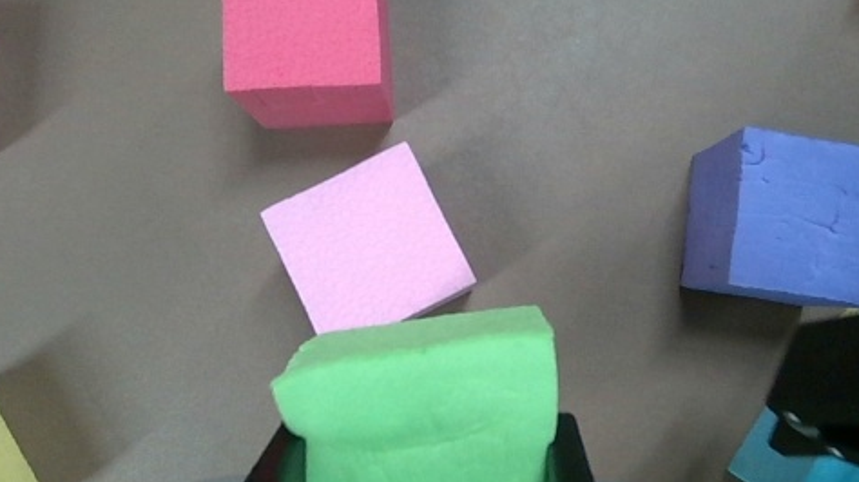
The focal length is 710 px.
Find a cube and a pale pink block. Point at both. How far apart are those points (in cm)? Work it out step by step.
Cube: pixel (789, 209), depth ≈ 26.7 cm
Pale pink block: pixel (366, 245), depth ≈ 25.8 cm
Gap across the image ≈ 16.0 cm
Depth gap = 26.7 - 25.8 = 0.9 cm
Total distance = sqrt(gap across the image^2 + depth gap^2) = sqrt(16.0^2 + 0.9^2) = 16.0 cm
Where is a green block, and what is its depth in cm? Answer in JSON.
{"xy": [423, 417], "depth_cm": 13.8}
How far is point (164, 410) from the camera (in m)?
0.305
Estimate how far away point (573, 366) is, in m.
0.312
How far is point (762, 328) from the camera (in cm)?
31.8
